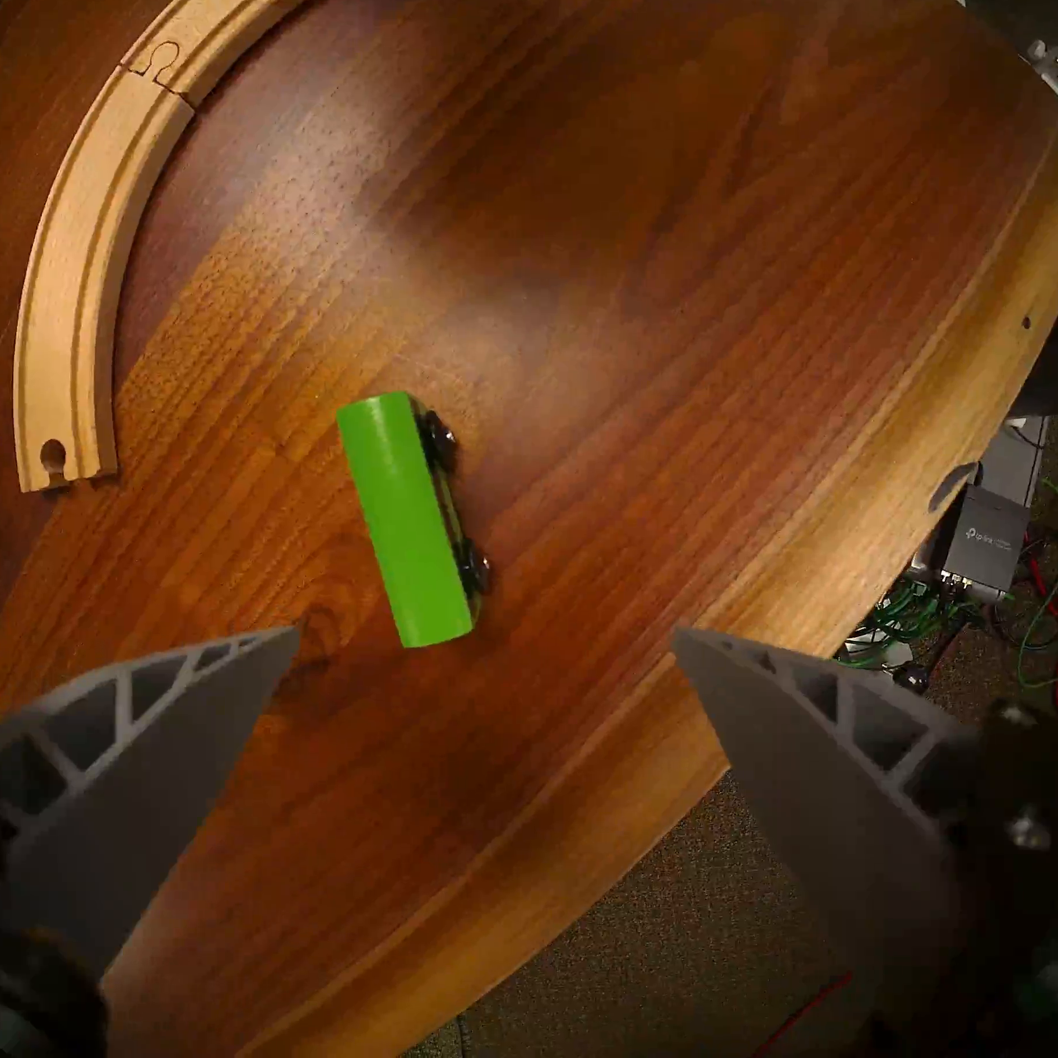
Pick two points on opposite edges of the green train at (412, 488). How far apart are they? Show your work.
True span ~ 7.0 cm
Edge pixels: (384, 394), (456, 638)
Span in the image = sqrt((456 - 384)**2 + (638 - 394)**2) = 254 px
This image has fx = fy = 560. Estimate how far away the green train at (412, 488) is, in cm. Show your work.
Depth = focal length * true span / span in the image = 560 * 7.0 / 254 = 15.4 cm
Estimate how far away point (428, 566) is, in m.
0.155
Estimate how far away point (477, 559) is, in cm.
18.0
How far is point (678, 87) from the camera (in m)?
0.179
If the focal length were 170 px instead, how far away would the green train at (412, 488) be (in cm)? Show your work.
Depth = focal length * true span / span in the image = 170 * 7.0 / 254 = 4.7 cm
